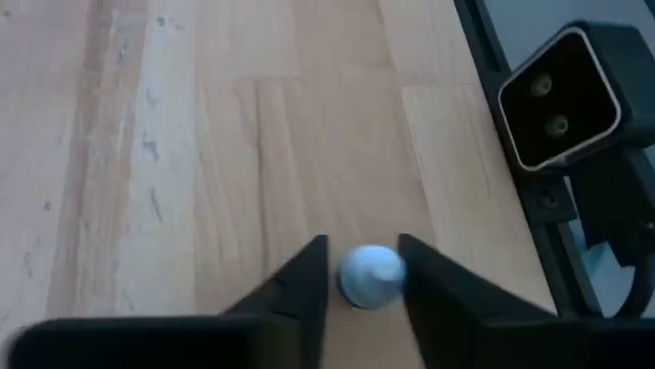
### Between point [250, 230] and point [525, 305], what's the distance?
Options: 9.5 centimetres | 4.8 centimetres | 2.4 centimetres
9.5 centimetres

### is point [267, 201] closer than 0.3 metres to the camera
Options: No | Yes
Yes

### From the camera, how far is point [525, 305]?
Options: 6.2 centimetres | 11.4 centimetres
6.2 centimetres

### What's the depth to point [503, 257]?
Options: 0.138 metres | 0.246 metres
0.138 metres

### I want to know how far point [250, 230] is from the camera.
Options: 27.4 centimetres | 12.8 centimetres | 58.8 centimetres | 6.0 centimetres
12.8 centimetres

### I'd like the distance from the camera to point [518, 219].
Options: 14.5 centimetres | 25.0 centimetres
14.5 centimetres

